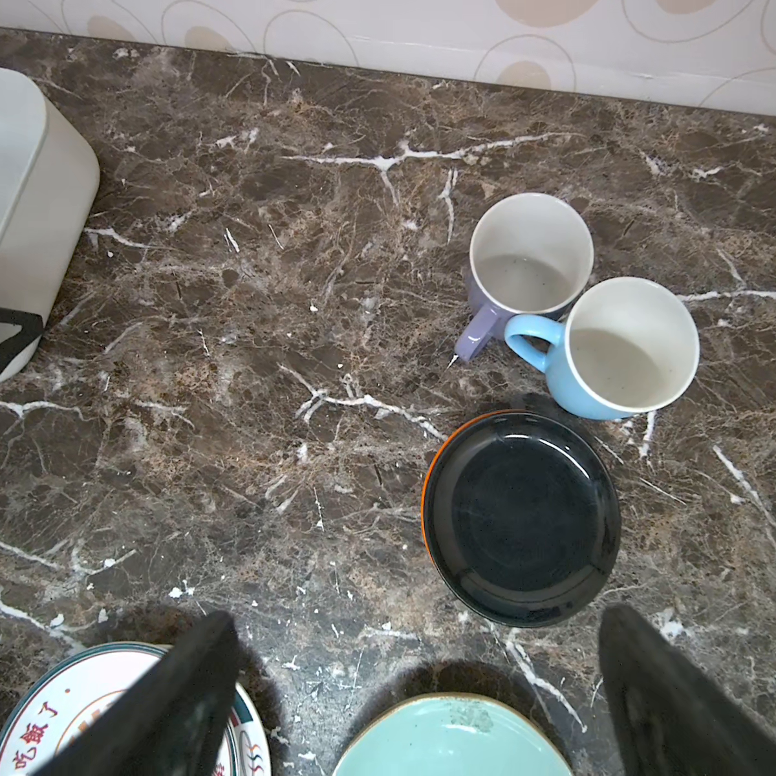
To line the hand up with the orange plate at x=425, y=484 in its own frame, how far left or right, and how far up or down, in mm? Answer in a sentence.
Move the gripper 7 millimeters to the right and 135 millimeters down.
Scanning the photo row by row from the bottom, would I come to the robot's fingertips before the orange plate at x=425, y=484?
Yes.
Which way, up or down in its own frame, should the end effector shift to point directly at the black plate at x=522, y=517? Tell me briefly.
It's down in the gripper's frame.
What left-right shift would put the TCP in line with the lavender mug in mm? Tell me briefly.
About 98 millimeters to the right.
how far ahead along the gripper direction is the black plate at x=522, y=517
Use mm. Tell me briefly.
206 millimeters ahead.
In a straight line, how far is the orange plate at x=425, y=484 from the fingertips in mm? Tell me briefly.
It's 253 millimeters.
